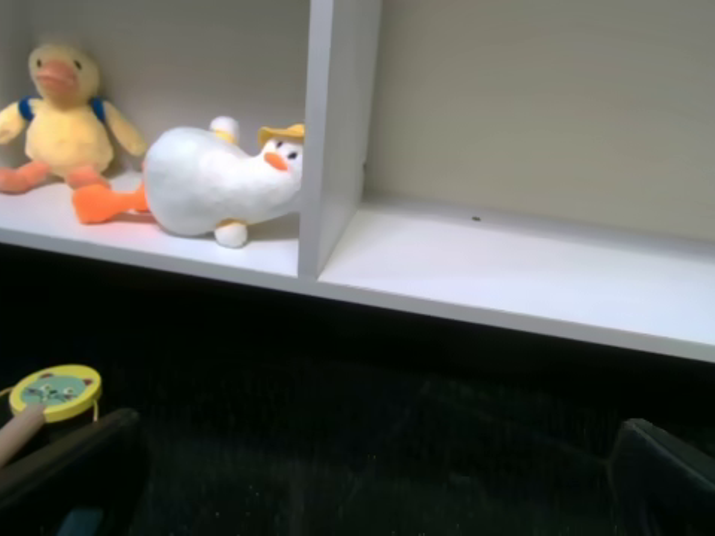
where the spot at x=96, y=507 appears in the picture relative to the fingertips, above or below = below
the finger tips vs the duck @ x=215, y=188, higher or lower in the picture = lower
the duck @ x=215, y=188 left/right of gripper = left
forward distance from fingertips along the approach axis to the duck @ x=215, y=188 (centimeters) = 24
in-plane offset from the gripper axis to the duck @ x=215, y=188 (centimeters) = left 12, down 3
